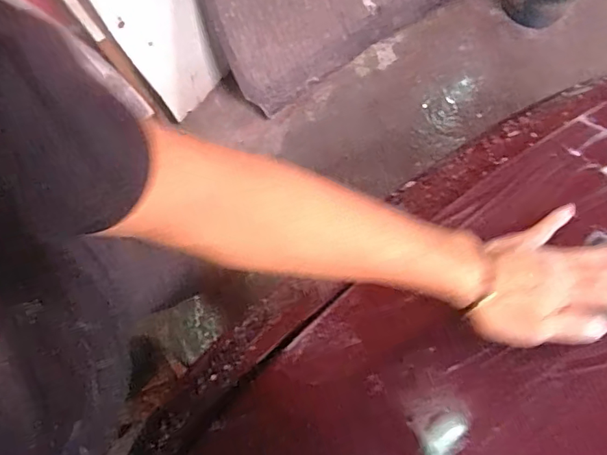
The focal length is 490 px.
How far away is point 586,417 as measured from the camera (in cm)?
40.9

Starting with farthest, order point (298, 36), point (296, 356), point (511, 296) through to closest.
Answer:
1. point (298, 36)
2. point (296, 356)
3. point (511, 296)

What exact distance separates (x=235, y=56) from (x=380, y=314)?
0.924 metres

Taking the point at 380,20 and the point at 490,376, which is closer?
the point at 490,376

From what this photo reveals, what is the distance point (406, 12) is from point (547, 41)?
44.1cm

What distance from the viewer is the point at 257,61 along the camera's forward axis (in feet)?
4.206

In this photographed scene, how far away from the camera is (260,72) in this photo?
1.296 m

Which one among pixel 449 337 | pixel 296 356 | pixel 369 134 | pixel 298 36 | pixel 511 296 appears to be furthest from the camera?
pixel 369 134

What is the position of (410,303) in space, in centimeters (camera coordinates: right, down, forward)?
(11.4, 8.0, 51.7)

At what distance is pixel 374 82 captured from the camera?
150.4 centimetres

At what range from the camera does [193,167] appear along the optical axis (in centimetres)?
30.2

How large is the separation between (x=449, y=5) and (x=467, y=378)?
4.392 feet

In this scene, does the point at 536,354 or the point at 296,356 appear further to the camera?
the point at 296,356

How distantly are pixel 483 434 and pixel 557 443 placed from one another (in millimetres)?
60

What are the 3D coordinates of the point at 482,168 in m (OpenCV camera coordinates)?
(0.236, -0.078, 0.625)

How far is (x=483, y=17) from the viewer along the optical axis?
1443 millimetres

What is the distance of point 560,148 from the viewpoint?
0.547 metres

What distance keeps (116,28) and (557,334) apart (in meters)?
1.060

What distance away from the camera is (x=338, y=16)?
4.560ft

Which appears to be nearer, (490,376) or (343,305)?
(490,376)

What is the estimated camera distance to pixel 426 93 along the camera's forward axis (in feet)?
4.781

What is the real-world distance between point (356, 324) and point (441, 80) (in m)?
1.125

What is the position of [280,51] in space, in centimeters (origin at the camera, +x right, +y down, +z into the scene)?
(-6.2, -49.2, 134.5)
